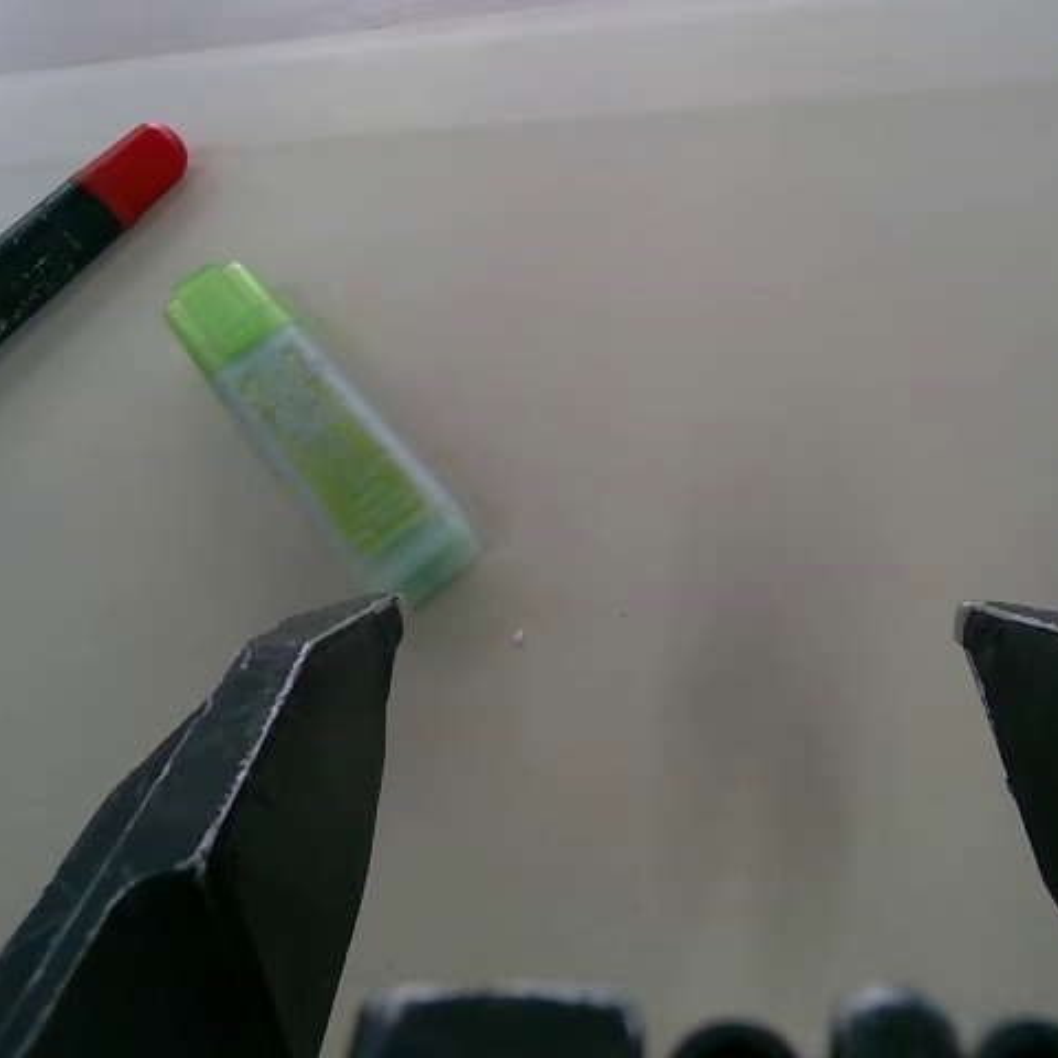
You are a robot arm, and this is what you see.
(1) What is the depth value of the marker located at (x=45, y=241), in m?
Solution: 0.248 metres or so.
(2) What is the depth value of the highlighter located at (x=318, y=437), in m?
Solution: 0.185 metres or so.
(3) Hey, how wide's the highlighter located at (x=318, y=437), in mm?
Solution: About 23 millimetres, judging by the image.
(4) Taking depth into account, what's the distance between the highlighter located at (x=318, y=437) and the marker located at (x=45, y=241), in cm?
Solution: Looks like 13.5 centimetres.
